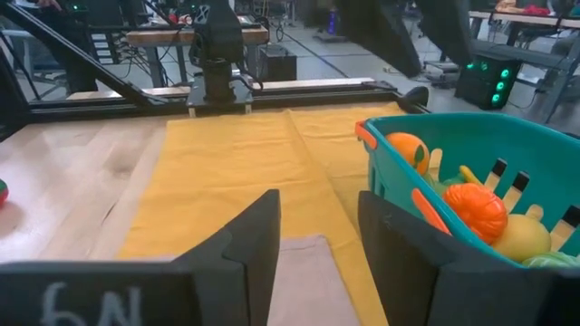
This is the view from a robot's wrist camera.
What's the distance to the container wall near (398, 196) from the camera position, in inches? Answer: 9.3 inches, roughly.
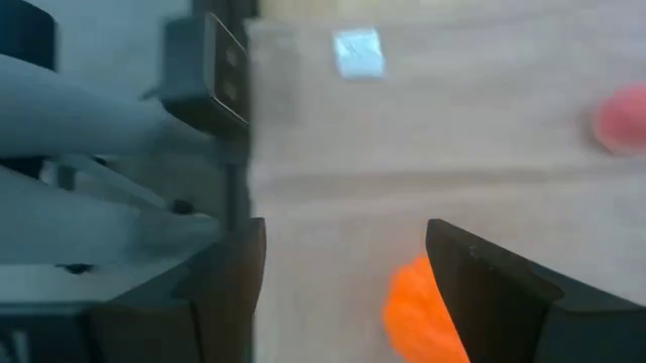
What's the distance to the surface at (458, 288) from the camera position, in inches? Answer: 3.5 inches, roughly.
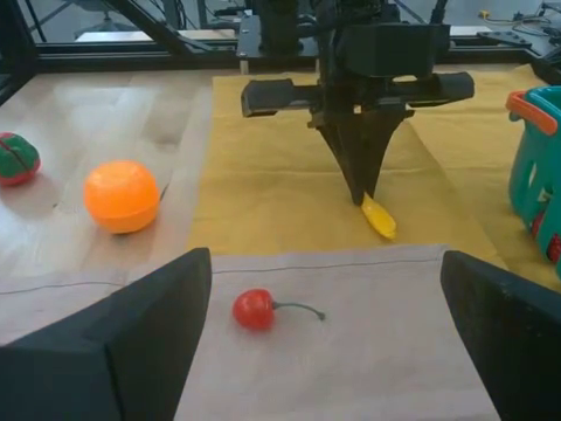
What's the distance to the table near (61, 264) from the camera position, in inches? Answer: 10.7 inches, roughly.
